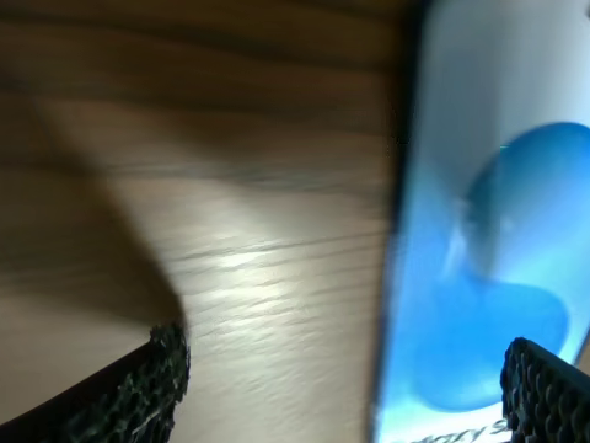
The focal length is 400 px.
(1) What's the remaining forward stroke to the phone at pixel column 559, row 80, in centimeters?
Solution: Roughly 2.4 cm ahead of the tips.
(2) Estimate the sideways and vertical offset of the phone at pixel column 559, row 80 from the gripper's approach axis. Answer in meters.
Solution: The gripper should go 0.049 m to the right and 0.061 m up.
